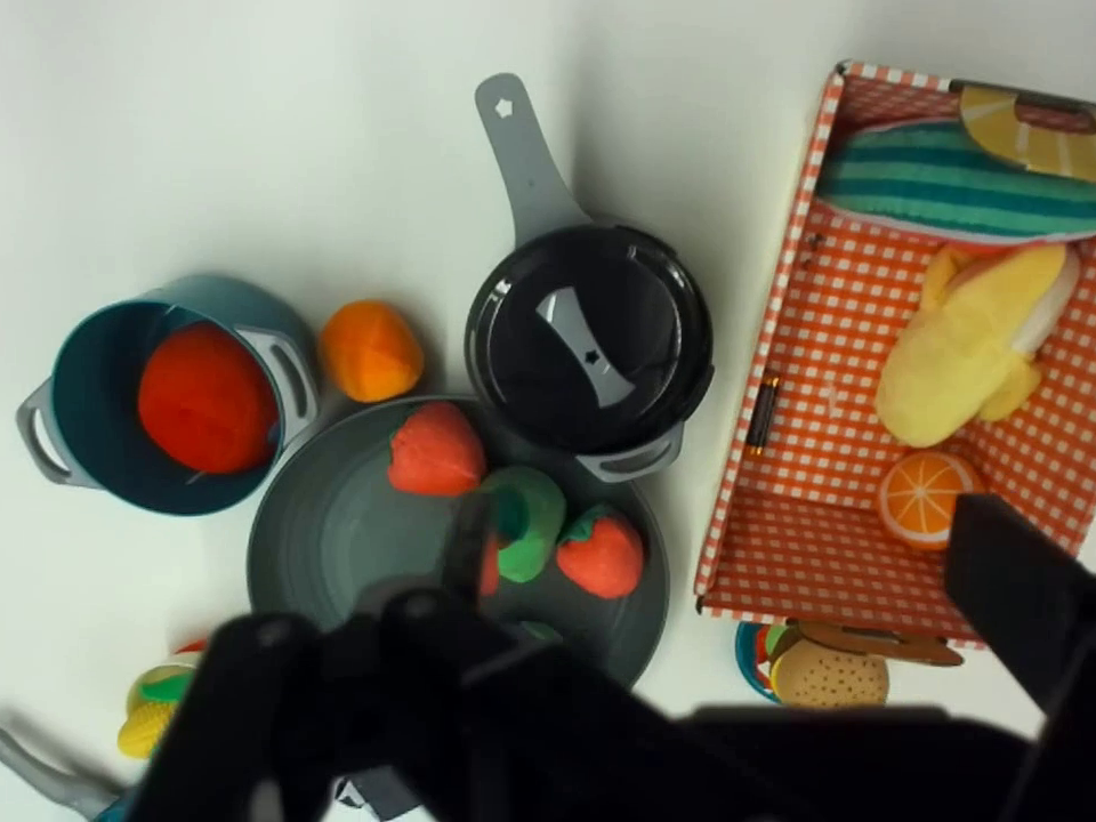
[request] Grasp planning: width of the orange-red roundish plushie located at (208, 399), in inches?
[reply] About 3.1 inches across.
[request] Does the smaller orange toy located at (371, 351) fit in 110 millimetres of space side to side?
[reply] yes
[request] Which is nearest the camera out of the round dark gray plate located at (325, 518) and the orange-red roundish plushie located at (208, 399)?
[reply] Closer: the orange-red roundish plushie
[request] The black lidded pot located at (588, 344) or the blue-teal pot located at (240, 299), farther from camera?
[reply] Probably the blue-teal pot.
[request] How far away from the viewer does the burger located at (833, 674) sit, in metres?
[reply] I'd say 0.475 metres.
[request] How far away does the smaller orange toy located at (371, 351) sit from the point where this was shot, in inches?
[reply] Depth: 17.3 inches.
